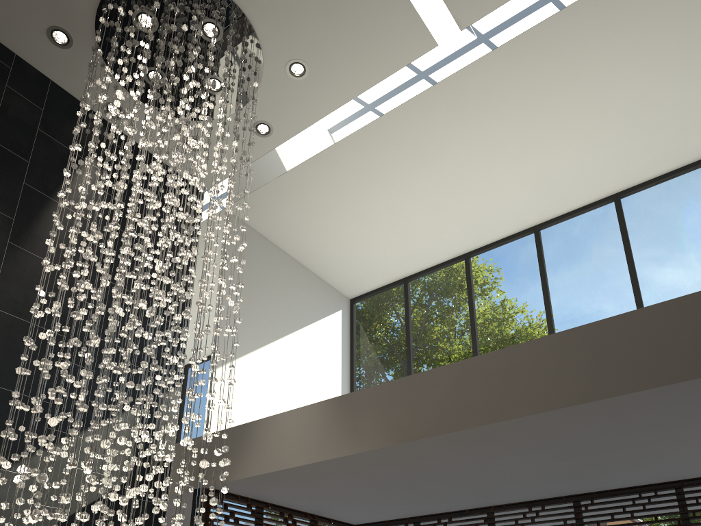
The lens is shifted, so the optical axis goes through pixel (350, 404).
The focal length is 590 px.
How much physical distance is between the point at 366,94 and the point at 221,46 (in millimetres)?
1254

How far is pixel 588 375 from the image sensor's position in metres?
3.47

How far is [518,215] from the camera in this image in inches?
259

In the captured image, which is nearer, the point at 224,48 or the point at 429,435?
the point at 429,435

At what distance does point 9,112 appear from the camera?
4620mm

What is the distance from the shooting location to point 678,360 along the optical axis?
3200 millimetres

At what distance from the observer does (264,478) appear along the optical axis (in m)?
4.98

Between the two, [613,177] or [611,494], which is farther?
[613,177]

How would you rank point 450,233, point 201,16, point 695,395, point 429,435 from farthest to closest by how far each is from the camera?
point 450,233 > point 201,16 > point 429,435 > point 695,395

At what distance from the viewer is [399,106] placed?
17.2ft

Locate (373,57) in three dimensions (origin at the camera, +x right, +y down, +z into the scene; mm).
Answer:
(187, -2832, 4820)

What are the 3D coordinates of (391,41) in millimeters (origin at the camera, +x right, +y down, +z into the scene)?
(323, -2884, 4686)

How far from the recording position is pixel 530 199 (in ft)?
20.9

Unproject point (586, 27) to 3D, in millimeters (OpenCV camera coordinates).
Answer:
(1831, -2927, 4583)

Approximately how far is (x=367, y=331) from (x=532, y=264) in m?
2.27

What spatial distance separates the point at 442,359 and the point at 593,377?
3568mm

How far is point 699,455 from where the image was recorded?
437 cm

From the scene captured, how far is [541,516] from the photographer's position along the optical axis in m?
5.64

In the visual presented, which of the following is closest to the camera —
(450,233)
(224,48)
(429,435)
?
(429,435)

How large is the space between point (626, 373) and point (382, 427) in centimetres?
165

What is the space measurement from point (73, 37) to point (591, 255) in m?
5.16

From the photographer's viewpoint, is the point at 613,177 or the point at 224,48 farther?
the point at 613,177

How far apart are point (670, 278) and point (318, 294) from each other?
3.98m
